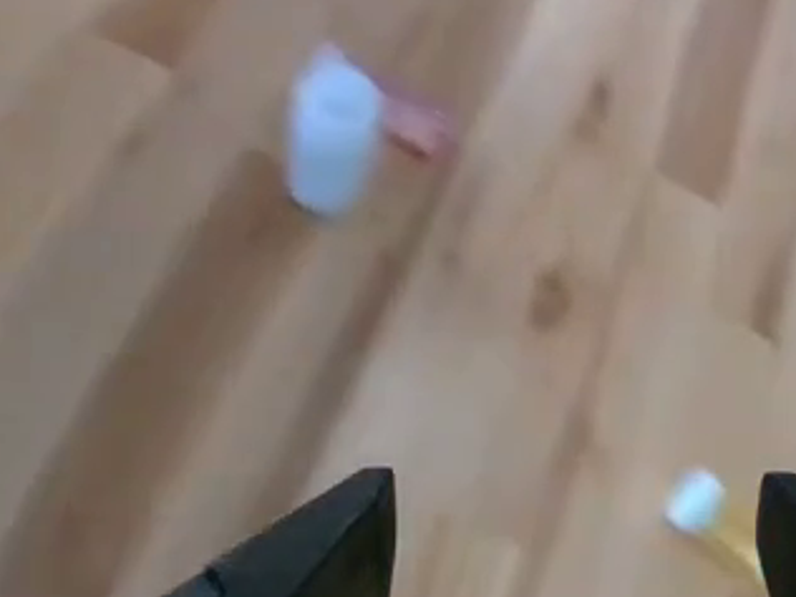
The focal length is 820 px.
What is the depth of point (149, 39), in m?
0.358
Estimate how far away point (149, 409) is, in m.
0.302
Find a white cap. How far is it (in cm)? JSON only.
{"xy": [696, 502], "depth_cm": 35.4}
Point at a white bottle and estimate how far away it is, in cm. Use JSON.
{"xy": [338, 99], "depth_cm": 30.6}
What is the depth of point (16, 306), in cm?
30.0
